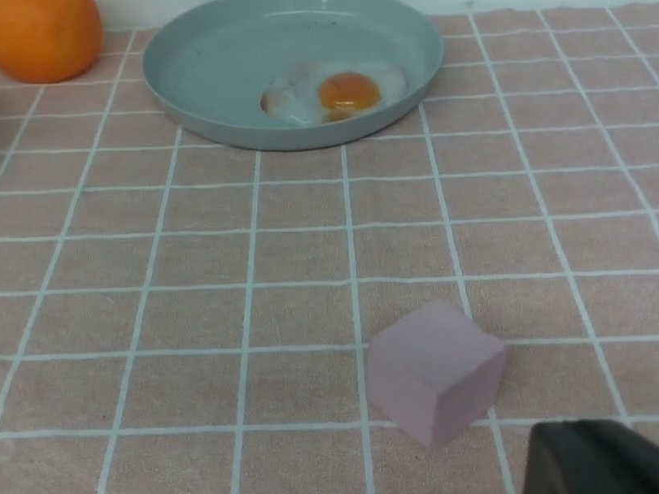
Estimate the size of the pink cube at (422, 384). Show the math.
Physical span ~ 4.7 cm
Edge pixels: (395, 422), (470, 320)
Span in pixels = sqrt((470 - 395)**2 + (422 - 320)**2) = 127 px
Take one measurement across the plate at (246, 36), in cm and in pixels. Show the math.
Physical span ~ 18.2 cm
Edge pixels: (142, 72), (437, 72)
Span in pixels = 437 - 142 = 295 px
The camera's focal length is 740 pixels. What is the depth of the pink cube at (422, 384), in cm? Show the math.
Depth = focal length * physical span / span in pixels = 740 * 4.7 / 127 = 27.4 cm
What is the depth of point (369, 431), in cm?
27.8
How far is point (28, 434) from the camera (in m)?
0.286
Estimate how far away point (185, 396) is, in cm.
29.5
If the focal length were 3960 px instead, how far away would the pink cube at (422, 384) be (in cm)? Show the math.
Depth = focal length * physical span / span in pixels = 3960 * 4.7 / 127 = 146.6 cm
